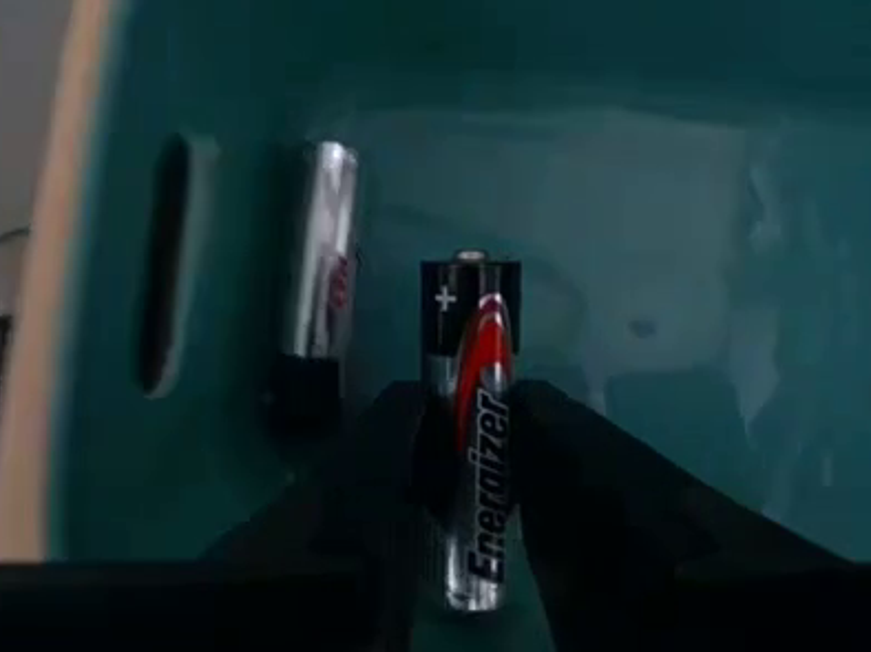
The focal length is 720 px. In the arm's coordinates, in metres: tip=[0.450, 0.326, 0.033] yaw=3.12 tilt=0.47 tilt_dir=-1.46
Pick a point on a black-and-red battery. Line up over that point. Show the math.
Black-and-red battery: pixel (478, 438)
Where the gripper would land: (462, 414)
Gap right in the picture ≈ 0.002 m
Gap up in the picture ≈ -0.002 m
Picture right, in the arm's axes = (cos(yaw), sin(yaw)) = (cos(3.12), sin(3.12)) = (-1.000, 0.022)
Picture up, in the arm's axes = (-sin(yaw), cos(yaw)) = (-0.022, -1.000)
Move = gap right × picture right + gap up × picture up = 0.002 × (-1.000, 0.022) + (-0.002) × (-0.022, -1.000) = (-0.002, 0.002) m
Goal = tip + move = (0.450, 0.326) + (-0.002, 0.002) = (0.448, 0.328) m
Distance to move = √((-0.002)² + 0.002²) = 0.003 m
Lined up to begin with (within 0.02 m)? 0.003 < 0.02, so yes
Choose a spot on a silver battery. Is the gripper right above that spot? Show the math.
Silver battery: pixel (321, 284)
Where the gripper would land: (462, 414)
Gap right in the picture ≈ -0.020 m
Gap up in the picture ≈ 0.020 m
Picture right, in the arm's axes = (cos(yaw), sin(yaw)) = (cos(3.12), sin(3.12)) = (-1.000, 0.022)
Picture up, in the arm's axes = (-sin(yaw), cos(yaw)) = (-0.022, -1.000)
Move = gap right × picture right + gap up × picture up = -0.020 × (-1.000, 0.022) + 0.020 × (-0.022, -1.000) = (0.020, -0.020) m
Goal = tip + move = (0.450, 0.326) + (0.020, -0.020) = (0.470, 0.306) m
Distance to move = √(0.020² + (-0.020)²) = 0.028 m
Lined up (within 0.02 m)? 0.028 ≥ 0.02, so no
